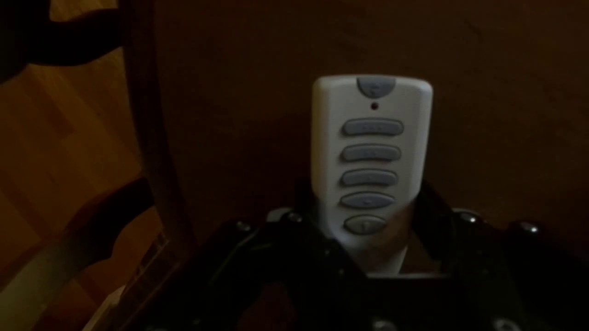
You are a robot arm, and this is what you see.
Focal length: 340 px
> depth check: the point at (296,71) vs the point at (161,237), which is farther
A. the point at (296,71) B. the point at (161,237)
B
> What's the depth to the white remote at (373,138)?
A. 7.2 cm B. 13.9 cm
B
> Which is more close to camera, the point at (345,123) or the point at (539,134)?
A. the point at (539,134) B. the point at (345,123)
B
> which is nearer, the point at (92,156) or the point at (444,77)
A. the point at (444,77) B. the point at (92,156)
A
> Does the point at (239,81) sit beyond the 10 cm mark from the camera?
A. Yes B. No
A
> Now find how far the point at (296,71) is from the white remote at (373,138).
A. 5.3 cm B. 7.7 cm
A
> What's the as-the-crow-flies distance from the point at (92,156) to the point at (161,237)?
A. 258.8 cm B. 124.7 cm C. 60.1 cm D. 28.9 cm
C
